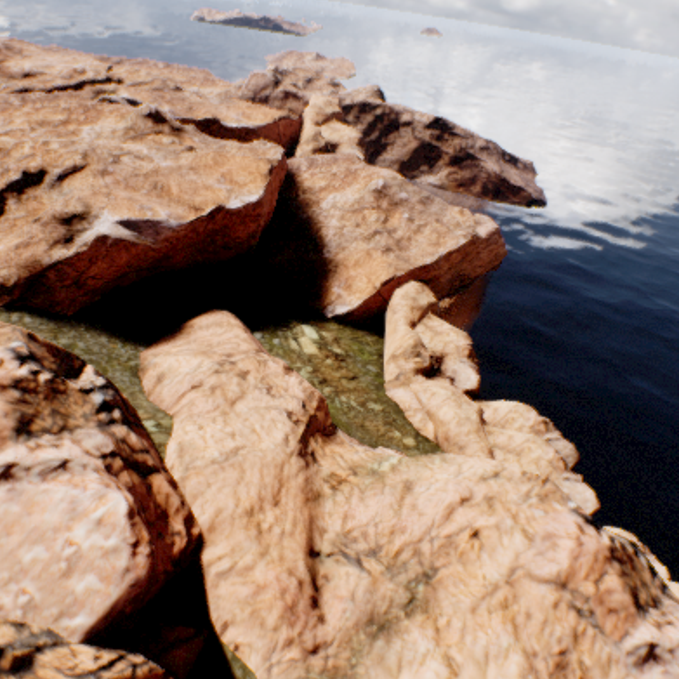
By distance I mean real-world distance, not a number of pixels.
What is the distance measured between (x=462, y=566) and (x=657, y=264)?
67.9m

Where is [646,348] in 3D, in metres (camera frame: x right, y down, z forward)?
(30.89, 0.75, 58.93)

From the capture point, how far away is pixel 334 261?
54.7 metres

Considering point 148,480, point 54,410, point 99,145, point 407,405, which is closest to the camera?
point 54,410

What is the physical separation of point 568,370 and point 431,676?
3738 centimetres

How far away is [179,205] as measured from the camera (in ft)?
143

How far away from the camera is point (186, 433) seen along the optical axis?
27322mm

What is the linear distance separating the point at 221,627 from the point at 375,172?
181 ft

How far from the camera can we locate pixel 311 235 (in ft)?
194

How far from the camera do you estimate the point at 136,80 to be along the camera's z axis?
76791 mm

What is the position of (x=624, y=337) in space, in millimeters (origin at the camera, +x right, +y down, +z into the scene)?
(29179, -307, 59895)

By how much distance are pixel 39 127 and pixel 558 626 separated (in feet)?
199

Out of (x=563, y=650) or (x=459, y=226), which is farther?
(x=459, y=226)

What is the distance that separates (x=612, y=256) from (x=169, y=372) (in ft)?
218

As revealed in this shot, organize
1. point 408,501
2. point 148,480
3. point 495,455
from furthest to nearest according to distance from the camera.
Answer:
point 495,455, point 408,501, point 148,480

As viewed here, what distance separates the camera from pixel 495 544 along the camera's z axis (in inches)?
977

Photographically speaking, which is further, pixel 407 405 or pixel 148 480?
pixel 407 405

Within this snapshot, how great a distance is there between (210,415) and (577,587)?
18488mm

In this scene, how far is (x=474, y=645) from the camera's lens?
22.4 meters

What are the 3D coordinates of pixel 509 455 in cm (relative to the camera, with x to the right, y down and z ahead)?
(1108, 761, 3793)

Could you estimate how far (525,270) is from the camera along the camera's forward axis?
228ft

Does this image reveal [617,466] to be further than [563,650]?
Yes

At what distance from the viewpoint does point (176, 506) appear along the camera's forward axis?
23204 millimetres
